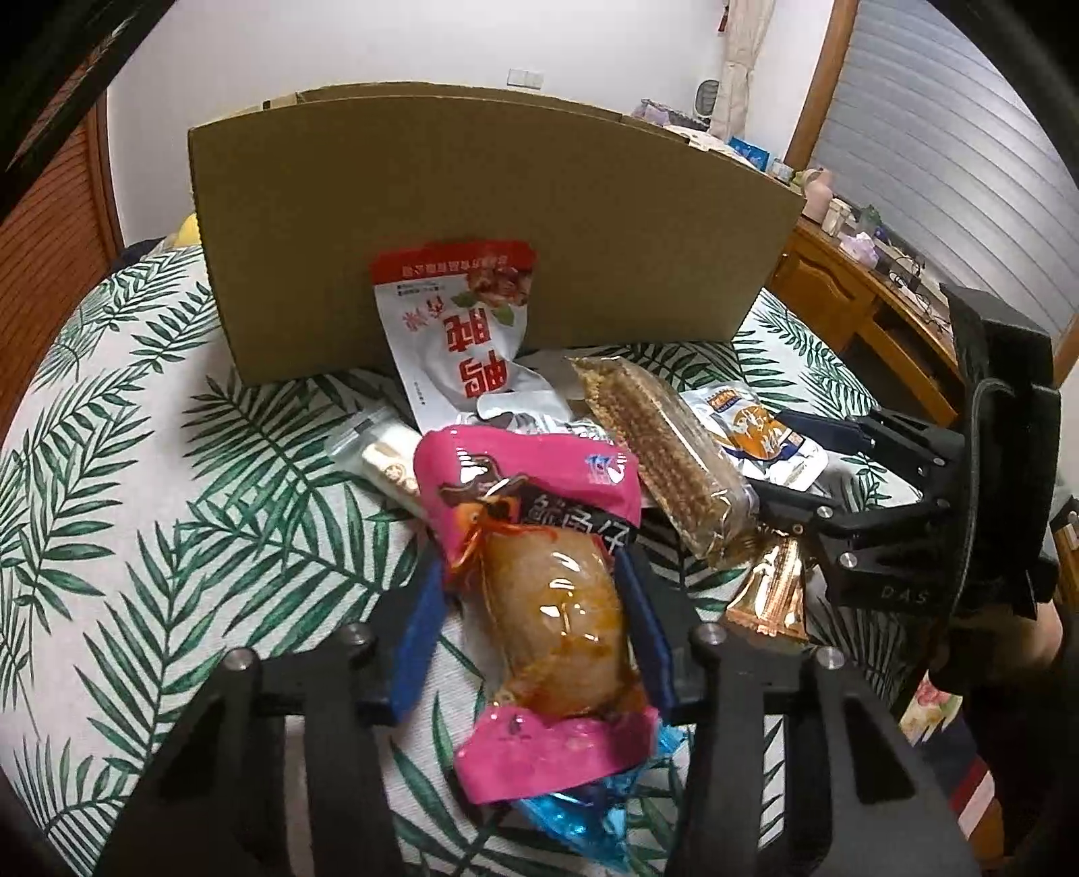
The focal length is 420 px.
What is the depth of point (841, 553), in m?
0.12
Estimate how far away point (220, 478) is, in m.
0.13
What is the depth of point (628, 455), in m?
0.14
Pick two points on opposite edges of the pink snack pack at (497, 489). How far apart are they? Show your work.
True size ≈ 7.2 cm
Endpoints: (421, 498), (637, 475)
Apparent size = √((637 − 421)² + (498 − 475)²) = 217 px
